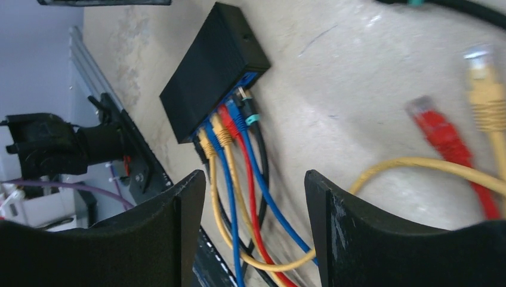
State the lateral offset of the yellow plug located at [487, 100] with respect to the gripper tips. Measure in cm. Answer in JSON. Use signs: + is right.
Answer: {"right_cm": 11.5}
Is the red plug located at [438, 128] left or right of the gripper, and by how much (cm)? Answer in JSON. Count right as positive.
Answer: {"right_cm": 10.3}
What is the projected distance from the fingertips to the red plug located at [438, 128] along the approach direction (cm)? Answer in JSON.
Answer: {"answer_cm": 2.3}
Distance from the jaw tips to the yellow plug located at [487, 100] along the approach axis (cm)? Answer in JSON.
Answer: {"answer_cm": 2.0}
